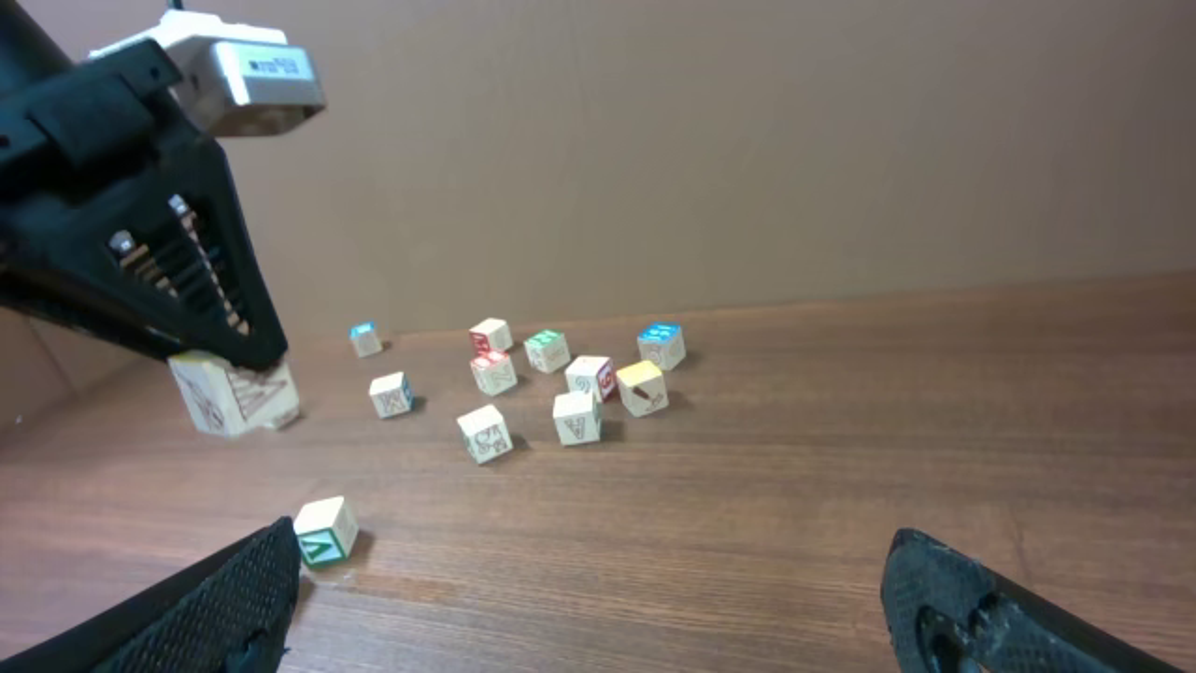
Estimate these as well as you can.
[request] Is the gripper opening of 50mm too narrow to fit around the airplane cube @ (574, 404)?
A) No
B) Yes
[reply] A) No
[request] Measured from the camera's view, what's the offset of the baseball cube @ (483, 427) from the airplane cube @ (574, 404) in left/right, up/down and forward/back?
A) right by 69mm; down by 17mm; forward by 1mm
B) left by 69mm; down by 17mm; forward by 1mm
[reply] B) left by 69mm; down by 17mm; forward by 1mm
